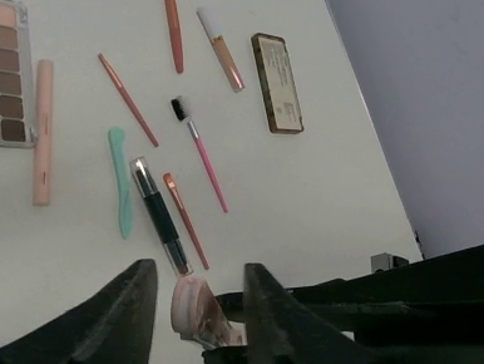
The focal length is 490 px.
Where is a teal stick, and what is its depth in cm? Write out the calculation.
Pixel: (122, 180)
Endpoints: (115, 127), (129, 236)
Size in the image = √((129 − 115)² + (236 − 127)²) = 110 px
True size ≈ 10.4 cm
Distance = focal length × true size / size in the image = 490 × 10.4 / 110 = 46.3 cm
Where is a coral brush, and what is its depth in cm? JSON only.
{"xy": [172, 18], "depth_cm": 53.3}
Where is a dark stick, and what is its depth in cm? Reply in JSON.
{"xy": [157, 214], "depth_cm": 46.6}
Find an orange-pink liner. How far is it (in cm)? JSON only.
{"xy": [187, 219], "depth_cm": 49.3}
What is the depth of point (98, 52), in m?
0.47
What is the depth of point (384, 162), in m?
0.75
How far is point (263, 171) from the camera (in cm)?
58.0
